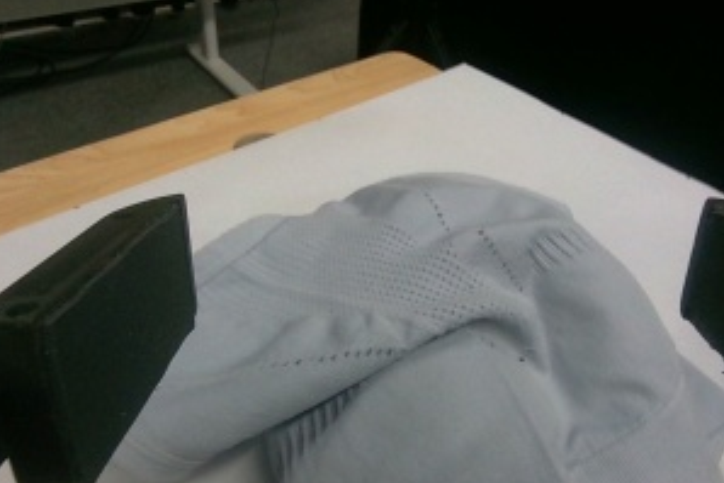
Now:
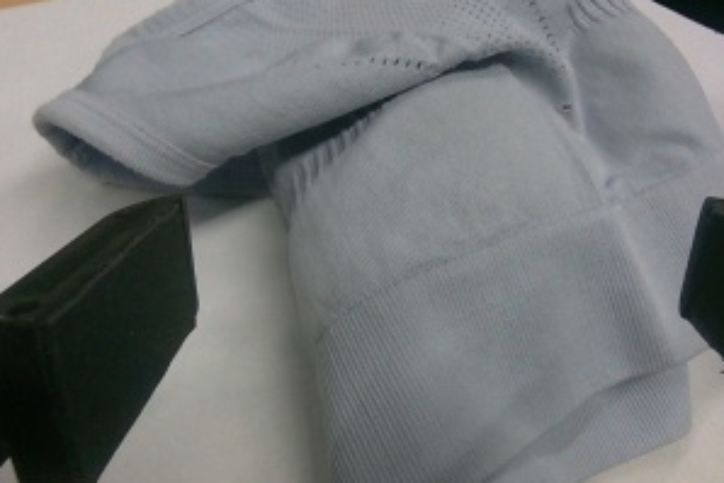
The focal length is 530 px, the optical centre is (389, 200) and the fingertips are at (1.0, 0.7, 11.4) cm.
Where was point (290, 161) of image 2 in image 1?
[277, 430]
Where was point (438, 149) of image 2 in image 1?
[408, 440]
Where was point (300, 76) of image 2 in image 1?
[282, 376]
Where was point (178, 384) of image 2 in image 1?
out of view
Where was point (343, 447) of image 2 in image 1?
out of view
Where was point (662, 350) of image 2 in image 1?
out of view
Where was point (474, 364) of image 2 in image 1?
out of view
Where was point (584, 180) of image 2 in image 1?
[542, 457]
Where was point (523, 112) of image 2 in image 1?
[485, 386]
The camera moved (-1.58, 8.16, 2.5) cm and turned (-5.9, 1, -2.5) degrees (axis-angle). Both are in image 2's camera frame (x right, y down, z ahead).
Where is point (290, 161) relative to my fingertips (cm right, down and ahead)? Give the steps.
Same point in image 1: (277, 430)
Lens distortion: small
Without the rotation = (277, 430) rotated by (5.9, -1, 2.5) degrees = (263, 363)
Parallax in y = 363 - 161 = 202 px
Pixels from centre = 363 - 200 = 163 px
Depth = (focal length * move down - pixels from centre * move ahead) / parallax = (530 * 8.16 - 163 * 2.5) / 202 = (4324.8 - 407.5) / 202 = 3917.3 / 202 = 19.4 cm
Right of the camera = (x - centre x) * depth / focal length = (290 - 389) * 19.4 / 530 = -3.6 cm
Down from the camera = (y - centre y) * depth / focal length = (161 - 200) * 19.4 / 530 = -1.4 cm
From the fingertips = (right, down, depth) - fingertips = (-3.6, -1.4, 19.4) - (1.0, 0.7, 11.4) = (-4.6, -2.1, 8.0) cm
Would closing now pinch that exact spot? no
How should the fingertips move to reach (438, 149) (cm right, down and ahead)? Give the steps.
Same point in image 1: (408, 440)
Lens distortion: small
Without the rotation = (408, 440) rotated by (5.9, -1, 2.5) degrees = (389, 377)
Parallax in y = 377 - 149 = 228 px
Pixels from centre = 377 - 200 = 177 px
Depth = (focal length * move down - pixels from centre * move ahead) / parallax = (530 * 8.16 - 177 * 2.5) / 228 = (4324.8 - 442.5) / 228 = 3882.3 / 228 = 17.0 cm
Right of the camera = (x - centre x) * depth / focal length = (438 - 389) * 17.0 / 530 = 1.6 cm
Down from the camera = (y - centre y) * depth / focal length = (149 - 200) * 17.0 / 530 = -1.6 cm
From the fingertips = (right, down, depth) - fingertips = (1.6, -1.6, 17.0) - (1.0, 0.7, 11.4) = (0.6, -2.3, 5.6) cm
Would closing now pinch that exact spot? no
